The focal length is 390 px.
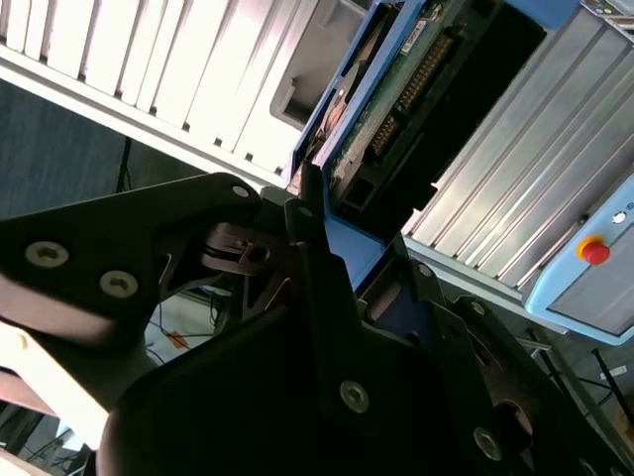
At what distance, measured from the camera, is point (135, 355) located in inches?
2.77

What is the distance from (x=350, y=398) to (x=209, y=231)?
0.06 m

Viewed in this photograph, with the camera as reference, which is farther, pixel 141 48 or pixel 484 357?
pixel 141 48

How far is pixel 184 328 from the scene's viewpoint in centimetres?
148.2

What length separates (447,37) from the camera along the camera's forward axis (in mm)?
114

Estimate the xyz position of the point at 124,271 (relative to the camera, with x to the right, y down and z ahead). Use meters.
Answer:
(-0.035, 0.007, 0.072)

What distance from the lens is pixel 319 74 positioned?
422mm

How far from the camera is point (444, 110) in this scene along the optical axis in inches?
4.73

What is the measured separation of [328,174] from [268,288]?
0.07 metres

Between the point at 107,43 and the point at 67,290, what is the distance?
1.445 feet

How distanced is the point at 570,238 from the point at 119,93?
1.912 feet

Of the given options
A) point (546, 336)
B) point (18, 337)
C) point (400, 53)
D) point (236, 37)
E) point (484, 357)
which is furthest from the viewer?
point (546, 336)

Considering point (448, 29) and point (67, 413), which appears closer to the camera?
point (67, 413)

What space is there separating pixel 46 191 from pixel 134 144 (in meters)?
0.40

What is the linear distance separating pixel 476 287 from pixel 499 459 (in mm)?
556

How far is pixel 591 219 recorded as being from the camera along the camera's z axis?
1.600 ft

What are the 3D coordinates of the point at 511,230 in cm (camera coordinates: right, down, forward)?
(26.9, -0.7, 53.7)

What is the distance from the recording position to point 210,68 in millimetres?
424

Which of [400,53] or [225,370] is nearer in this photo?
[225,370]

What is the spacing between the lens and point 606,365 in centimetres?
183.6

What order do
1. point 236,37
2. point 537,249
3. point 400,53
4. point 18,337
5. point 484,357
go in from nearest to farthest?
1. point 18,337
2. point 484,357
3. point 400,53
4. point 236,37
5. point 537,249

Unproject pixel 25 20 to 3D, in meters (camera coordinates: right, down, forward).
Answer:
(-0.296, -0.219, 0.395)

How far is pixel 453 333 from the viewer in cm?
9.5
